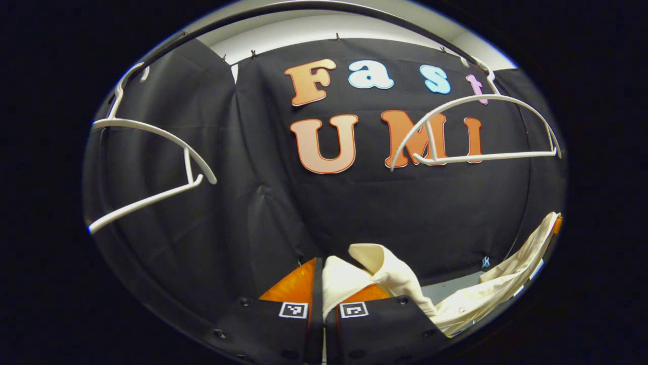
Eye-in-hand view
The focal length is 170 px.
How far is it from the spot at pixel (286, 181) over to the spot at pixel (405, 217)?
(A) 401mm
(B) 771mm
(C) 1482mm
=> B
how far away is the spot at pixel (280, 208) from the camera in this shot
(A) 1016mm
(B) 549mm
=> A
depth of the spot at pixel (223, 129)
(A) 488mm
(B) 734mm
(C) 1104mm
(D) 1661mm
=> B
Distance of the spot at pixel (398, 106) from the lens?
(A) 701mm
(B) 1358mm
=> A
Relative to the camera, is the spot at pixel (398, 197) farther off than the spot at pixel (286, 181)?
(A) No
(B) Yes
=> A
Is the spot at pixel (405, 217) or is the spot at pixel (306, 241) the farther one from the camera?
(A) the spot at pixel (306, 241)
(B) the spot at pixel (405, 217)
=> A
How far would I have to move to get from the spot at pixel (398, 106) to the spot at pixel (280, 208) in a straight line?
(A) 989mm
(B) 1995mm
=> A
